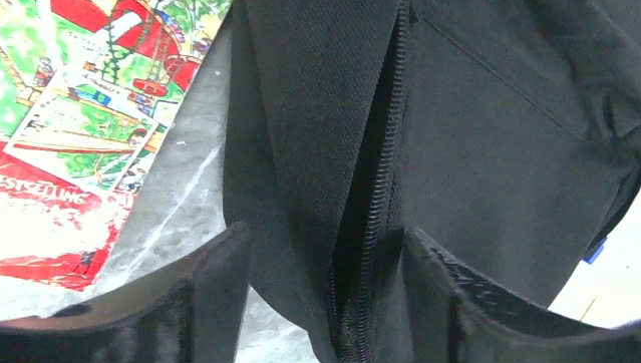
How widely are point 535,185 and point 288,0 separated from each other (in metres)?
0.252

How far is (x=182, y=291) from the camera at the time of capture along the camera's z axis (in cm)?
8.7

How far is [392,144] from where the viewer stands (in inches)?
4.90

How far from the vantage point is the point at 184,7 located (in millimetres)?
166

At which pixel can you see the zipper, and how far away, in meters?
(383, 164), 0.125 meters

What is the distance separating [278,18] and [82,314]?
0.092 meters

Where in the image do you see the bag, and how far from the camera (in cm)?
(512, 134), 27.6 cm

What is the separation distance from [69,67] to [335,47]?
0.338ft

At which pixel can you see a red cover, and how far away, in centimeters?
[40, 104], 16.0 centimeters

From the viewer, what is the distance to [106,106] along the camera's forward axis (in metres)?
0.169

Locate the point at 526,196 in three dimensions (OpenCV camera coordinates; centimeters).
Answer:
(15.0, 1.1, 30.7)

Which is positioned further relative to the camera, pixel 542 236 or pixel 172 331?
pixel 542 236

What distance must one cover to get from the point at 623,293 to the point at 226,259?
600mm

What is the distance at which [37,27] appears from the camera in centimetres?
15.2

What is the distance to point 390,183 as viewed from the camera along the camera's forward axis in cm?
12.8

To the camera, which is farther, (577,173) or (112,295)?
(577,173)

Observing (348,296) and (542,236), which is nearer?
(348,296)

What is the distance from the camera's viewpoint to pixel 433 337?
0.269 feet

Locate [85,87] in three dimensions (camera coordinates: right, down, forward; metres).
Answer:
(-0.087, -0.035, 0.164)

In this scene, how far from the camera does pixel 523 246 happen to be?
0.325 m
